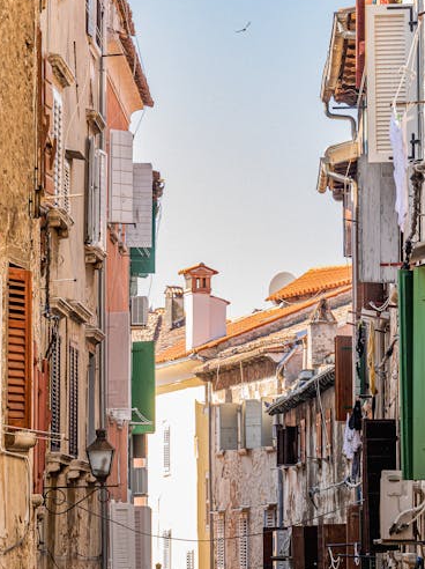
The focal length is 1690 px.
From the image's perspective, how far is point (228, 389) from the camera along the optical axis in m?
54.3

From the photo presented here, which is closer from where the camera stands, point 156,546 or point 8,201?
point 8,201

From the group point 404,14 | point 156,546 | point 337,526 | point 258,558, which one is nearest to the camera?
point 404,14

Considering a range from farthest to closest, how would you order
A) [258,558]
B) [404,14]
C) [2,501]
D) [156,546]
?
[156,546] → [258,558] → [404,14] → [2,501]

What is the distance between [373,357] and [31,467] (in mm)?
10731

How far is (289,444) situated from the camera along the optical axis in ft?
143

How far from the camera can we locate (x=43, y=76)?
61.6ft

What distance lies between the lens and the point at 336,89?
107 feet

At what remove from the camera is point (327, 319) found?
43298 mm

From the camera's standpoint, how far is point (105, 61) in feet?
92.9

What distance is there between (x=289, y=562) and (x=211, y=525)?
44.7 ft

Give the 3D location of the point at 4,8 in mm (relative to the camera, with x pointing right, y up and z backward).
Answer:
(-1985, 2622, -16140)

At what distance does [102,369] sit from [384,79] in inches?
367

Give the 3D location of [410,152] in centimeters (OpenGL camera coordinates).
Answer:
(212, 141, -1815)

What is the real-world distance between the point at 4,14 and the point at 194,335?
4515 centimetres

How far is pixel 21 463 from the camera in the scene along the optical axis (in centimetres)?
1668

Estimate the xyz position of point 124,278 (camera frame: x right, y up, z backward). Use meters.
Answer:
(-1.75, 0.13, -33.43)

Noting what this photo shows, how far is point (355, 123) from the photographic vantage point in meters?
32.0

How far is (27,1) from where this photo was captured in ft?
56.8

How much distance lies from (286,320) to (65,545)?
102 feet

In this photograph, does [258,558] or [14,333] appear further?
[258,558]

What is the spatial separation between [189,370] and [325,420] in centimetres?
2035

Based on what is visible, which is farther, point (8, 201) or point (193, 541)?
point (193, 541)
